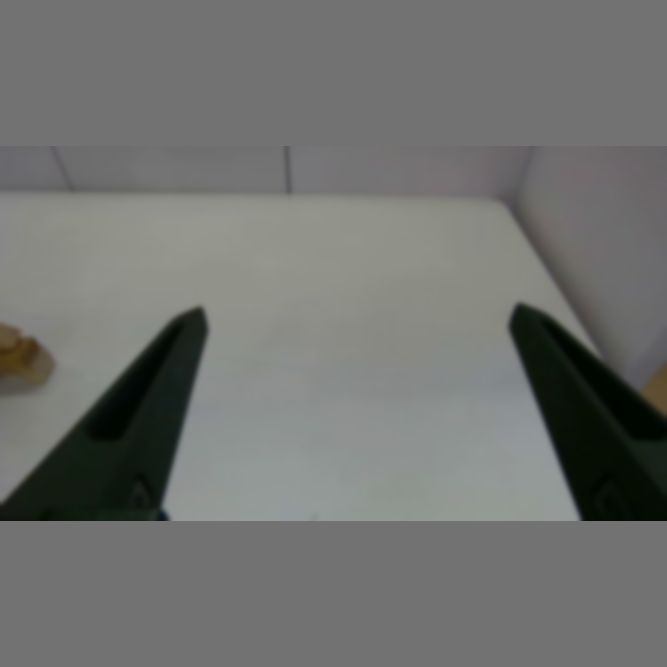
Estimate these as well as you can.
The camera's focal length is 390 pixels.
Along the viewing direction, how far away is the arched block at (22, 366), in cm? 36.9 cm
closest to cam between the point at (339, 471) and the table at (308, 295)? the point at (339, 471)
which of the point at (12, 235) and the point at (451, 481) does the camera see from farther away the point at (12, 235)
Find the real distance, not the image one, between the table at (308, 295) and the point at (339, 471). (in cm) 23.2 cm
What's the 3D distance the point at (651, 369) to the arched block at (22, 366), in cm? 59.2 cm
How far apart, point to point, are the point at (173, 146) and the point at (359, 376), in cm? 49.6 cm
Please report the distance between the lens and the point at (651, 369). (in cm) 36.7 cm
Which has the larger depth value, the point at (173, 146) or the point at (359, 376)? the point at (173, 146)
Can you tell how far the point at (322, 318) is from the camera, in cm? 45.5 cm
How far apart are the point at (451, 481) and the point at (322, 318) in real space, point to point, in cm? 22.0 cm
